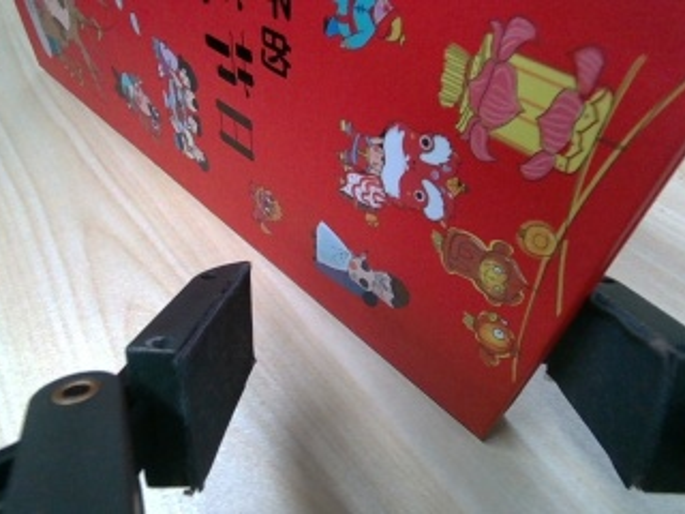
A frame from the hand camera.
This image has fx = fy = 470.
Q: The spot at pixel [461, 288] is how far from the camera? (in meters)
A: around 0.079m
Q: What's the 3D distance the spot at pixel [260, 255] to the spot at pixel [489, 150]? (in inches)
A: around 3.6in
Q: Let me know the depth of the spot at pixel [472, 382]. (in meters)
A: around 0.089m
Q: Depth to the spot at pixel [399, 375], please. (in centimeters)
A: around 12.0cm
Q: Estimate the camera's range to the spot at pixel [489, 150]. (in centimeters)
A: around 6.3cm
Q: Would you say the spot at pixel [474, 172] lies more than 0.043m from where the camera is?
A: yep
